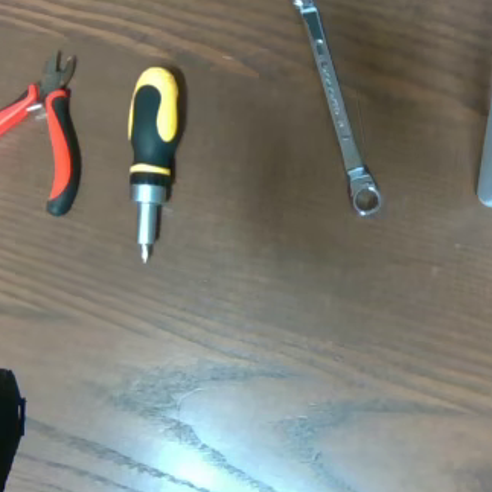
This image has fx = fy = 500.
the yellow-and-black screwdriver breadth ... 2.3 cm
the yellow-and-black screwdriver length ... 10.9 cm
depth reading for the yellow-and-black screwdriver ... 30.0 cm
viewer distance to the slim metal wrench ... 31.6 cm
